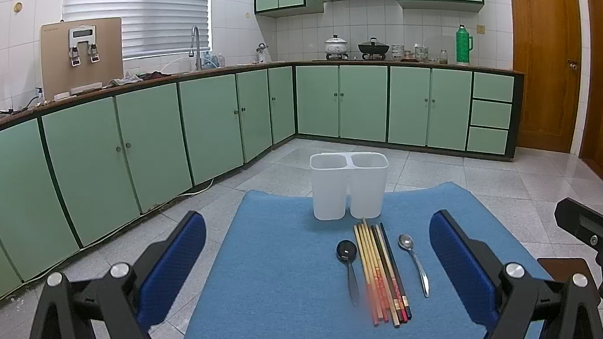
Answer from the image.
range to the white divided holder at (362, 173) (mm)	497
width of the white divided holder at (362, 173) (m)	0.14
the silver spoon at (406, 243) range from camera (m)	0.43
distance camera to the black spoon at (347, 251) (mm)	419
